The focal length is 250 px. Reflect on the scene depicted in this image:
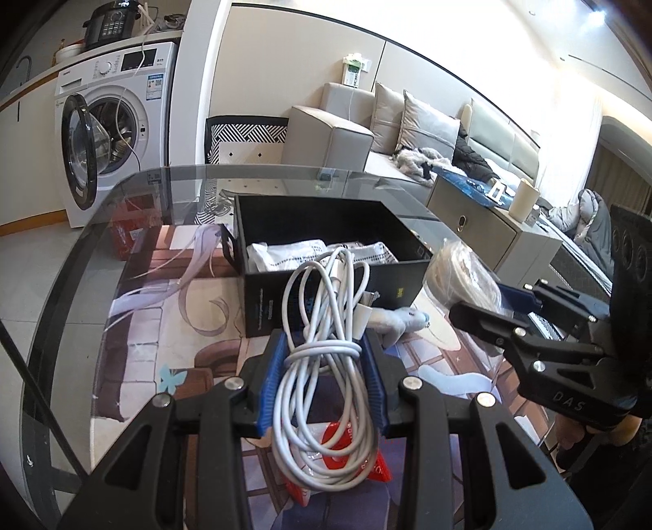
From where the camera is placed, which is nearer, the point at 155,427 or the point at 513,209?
the point at 155,427

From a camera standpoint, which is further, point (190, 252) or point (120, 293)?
point (190, 252)

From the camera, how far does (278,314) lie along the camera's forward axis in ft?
0.636

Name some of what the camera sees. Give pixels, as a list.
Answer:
- coiled white cable (322, 367)
- black box (277, 297)

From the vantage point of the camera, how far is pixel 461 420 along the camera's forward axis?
0.062 m

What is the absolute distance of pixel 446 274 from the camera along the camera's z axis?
0.142m

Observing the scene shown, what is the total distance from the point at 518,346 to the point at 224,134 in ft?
5.465

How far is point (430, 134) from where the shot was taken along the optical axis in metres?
1.233

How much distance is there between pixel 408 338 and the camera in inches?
9.47

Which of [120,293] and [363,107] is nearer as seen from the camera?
[120,293]

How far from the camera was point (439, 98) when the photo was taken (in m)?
1.509

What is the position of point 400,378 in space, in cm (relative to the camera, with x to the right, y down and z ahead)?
(2.8, 3.9, 8.3)

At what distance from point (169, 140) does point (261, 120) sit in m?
0.702

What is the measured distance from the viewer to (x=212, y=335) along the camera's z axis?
19.5 cm

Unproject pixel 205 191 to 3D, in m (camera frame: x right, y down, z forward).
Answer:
(-0.221, -0.147, 0.411)

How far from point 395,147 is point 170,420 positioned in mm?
1625

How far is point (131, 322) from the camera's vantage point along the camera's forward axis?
17.6 cm

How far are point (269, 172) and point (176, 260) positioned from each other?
35.9cm
